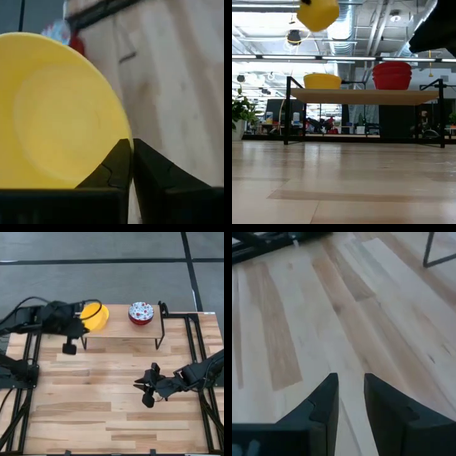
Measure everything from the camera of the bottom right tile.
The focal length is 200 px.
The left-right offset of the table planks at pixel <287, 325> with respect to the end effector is 3.6 inches left.
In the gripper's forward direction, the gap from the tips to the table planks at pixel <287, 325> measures 10.3 inches.
